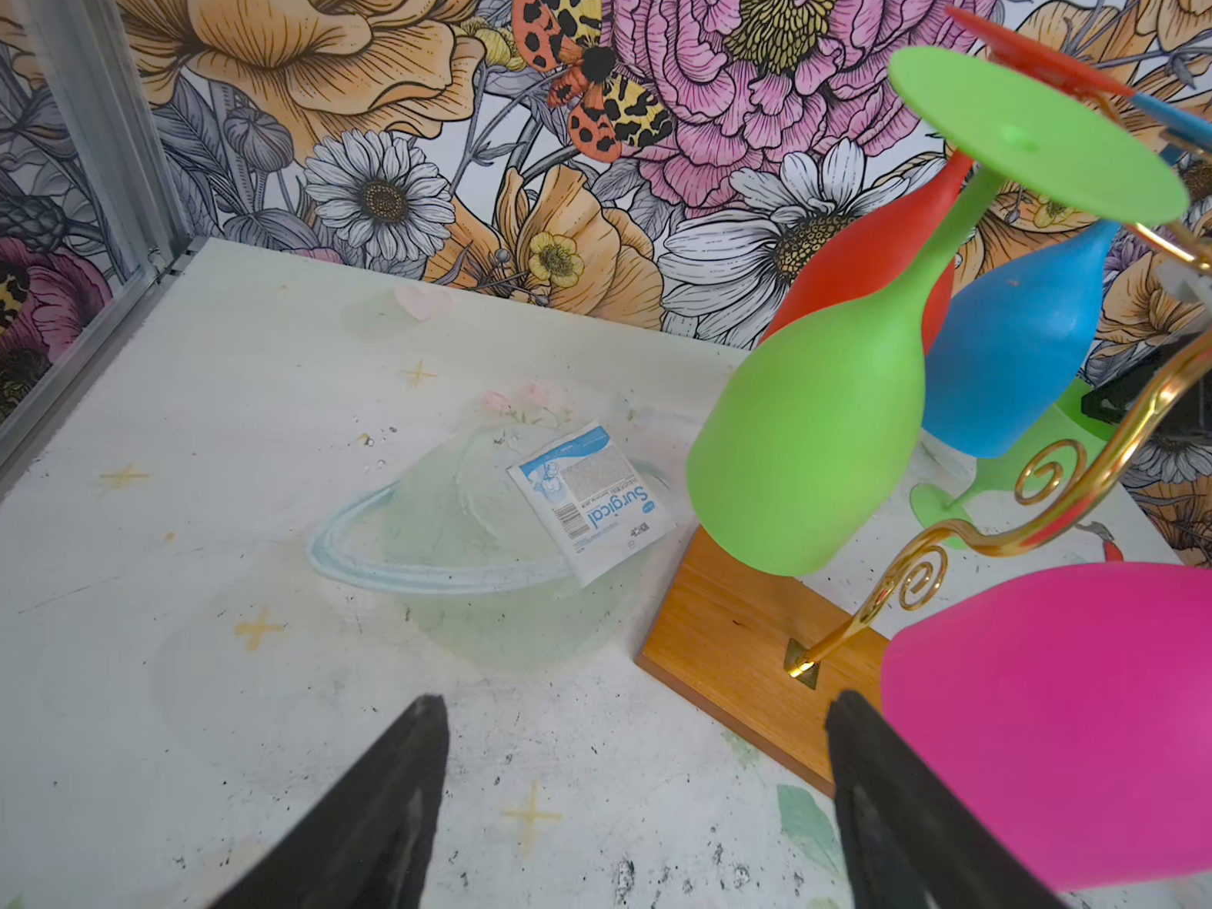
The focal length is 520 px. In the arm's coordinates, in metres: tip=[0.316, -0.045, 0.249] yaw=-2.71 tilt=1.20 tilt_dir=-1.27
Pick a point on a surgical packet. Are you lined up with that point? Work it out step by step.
Surgical packet: pixel (591, 501)
Where the gripper would land, going straight down: (500, 850)
Error right in the picture ≈ 0.036 m
Error up in the picture ≈ 0.212 m
Picture right, in the arm's axes = (cos(yaw), sin(yaw)) = (cos(-2.71), sin(-2.71)) = (-0.908, -0.418)
Picture up, in the arm's axes = (-sin(yaw), cos(yaw)) = (0.418, -0.908)
Move = error right × picture right + error up × picture up = 0.036 × (-0.908, -0.418) + 0.212 × (0.418, -0.908) = (0.056, -0.208) m
Goal = tip + move = (0.316, -0.045) + (0.056, -0.208) = (0.372, -0.253) m
Length of the move = √(0.056² + (-0.208)²) = 0.215 m
Lined up (within 0.02 m)? 0.215 ≥ 0.02, so no
